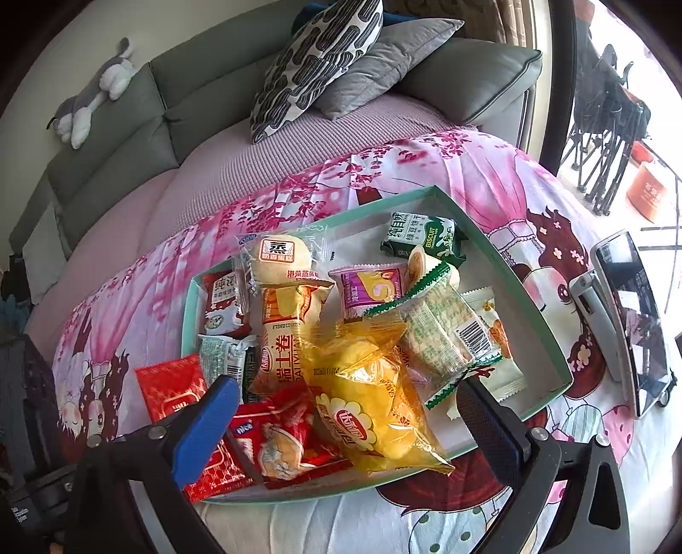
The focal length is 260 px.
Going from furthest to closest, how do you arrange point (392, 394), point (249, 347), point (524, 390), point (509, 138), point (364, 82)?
point (509, 138)
point (364, 82)
point (249, 347)
point (524, 390)
point (392, 394)

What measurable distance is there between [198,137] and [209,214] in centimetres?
57.8

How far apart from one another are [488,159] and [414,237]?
220 millimetres

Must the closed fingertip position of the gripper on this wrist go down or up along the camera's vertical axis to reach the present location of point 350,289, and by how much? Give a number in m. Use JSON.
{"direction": "up", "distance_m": 0.045}

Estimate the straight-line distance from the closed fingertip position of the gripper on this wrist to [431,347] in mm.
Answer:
53

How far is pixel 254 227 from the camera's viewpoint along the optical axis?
1.045 ft

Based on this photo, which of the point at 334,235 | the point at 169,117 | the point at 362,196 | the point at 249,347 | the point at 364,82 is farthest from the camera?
the point at 169,117

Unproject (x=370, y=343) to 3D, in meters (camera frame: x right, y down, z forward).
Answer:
(0.012, 0.022, 0.131)

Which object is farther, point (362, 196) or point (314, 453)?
point (362, 196)

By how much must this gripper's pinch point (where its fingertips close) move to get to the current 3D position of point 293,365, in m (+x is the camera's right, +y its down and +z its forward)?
(-0.036, 0.007, 0.038)

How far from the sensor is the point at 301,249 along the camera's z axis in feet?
0.728

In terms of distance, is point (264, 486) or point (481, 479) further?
point (264, 486)

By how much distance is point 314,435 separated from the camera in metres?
0.144

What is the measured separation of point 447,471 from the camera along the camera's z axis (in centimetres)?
11.3

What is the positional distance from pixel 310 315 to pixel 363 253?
0.095 m

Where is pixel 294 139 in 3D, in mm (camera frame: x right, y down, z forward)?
(-96, -302, 419)

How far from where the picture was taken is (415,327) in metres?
0.152

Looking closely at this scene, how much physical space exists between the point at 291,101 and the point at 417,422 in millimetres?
548

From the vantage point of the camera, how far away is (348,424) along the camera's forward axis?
115 mm

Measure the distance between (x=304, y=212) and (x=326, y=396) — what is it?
0.248 meters

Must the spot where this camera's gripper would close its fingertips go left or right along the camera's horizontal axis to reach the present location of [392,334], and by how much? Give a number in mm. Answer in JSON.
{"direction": "right", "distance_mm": 23}

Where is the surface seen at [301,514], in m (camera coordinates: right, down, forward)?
(-0.032, 0.154, 0.140)

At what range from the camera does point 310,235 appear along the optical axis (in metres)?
0.237

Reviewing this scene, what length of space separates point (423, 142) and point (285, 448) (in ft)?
1.344

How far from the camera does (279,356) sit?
169 mm

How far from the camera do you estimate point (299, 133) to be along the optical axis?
1.398ft

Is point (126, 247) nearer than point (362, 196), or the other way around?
point (362, 196)
